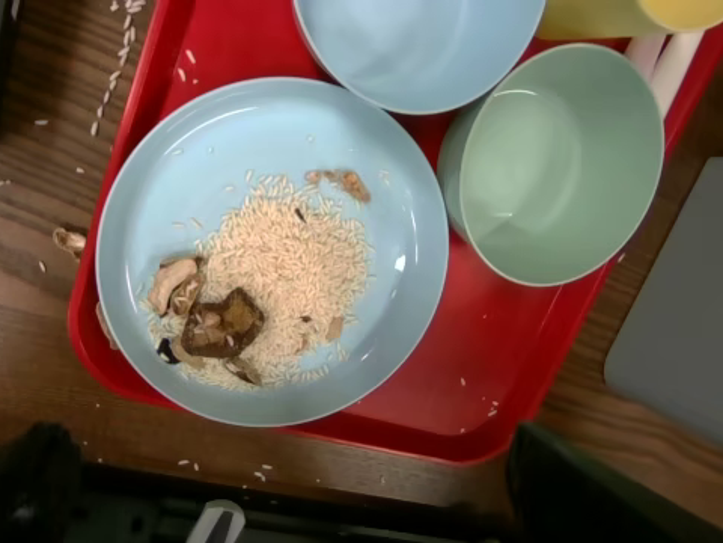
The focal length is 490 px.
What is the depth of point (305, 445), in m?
0.317
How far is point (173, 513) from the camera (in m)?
0.276
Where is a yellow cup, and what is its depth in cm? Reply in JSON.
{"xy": [561, 27], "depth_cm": 23.7}
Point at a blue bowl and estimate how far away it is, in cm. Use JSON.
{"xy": [277, 125], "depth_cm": 25.0}
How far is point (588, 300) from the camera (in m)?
0.313
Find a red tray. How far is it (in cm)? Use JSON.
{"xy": [505, 326], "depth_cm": 32.1}
